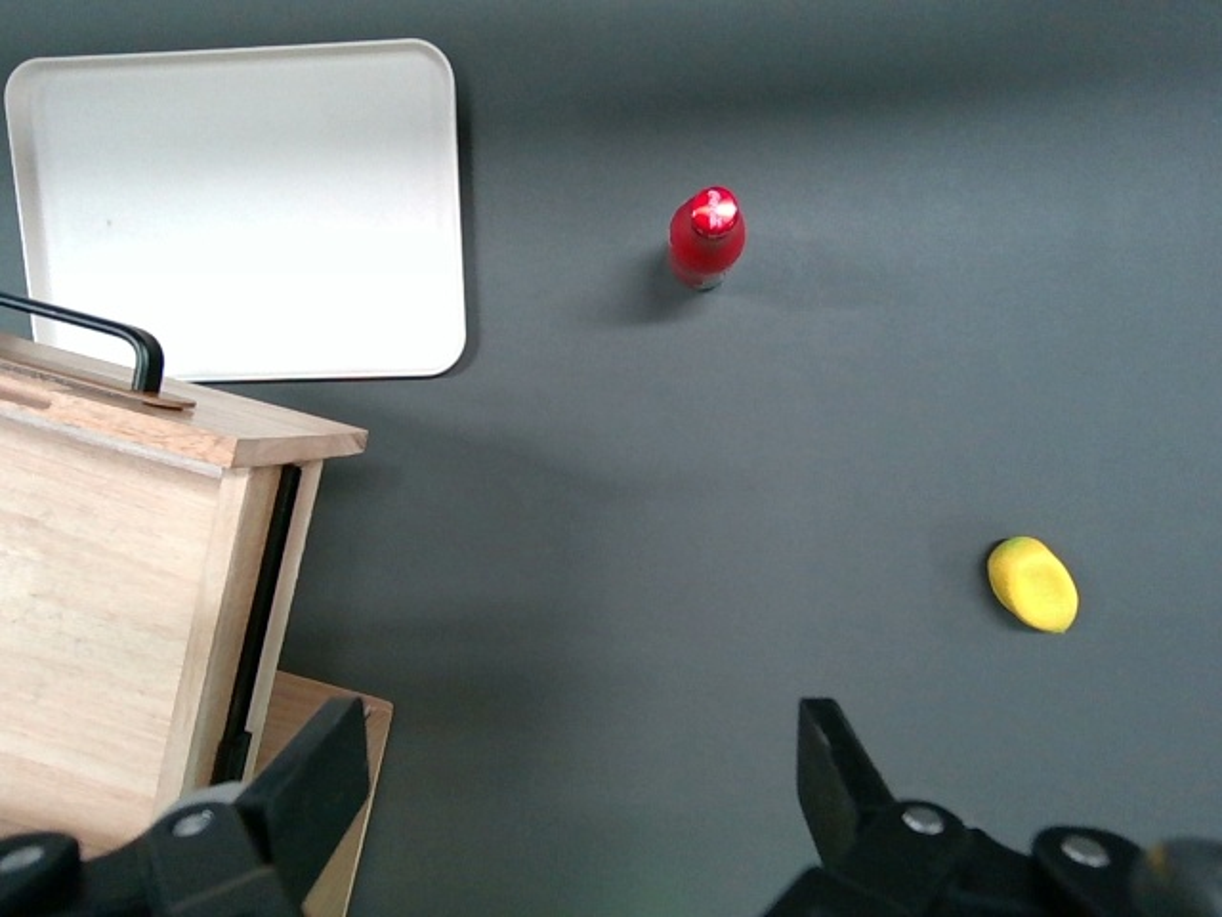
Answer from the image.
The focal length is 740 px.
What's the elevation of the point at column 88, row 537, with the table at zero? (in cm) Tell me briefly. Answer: Its height is 22.2 centimeters.
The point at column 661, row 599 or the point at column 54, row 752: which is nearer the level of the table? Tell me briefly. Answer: It's the point at column 661, row 599.
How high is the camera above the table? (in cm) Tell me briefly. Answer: It's 62.6 centimeters up.
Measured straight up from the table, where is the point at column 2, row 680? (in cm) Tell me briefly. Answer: Its height is 21.9 centimeters.
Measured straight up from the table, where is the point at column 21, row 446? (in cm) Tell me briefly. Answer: Its height is 22.0 centimeters.
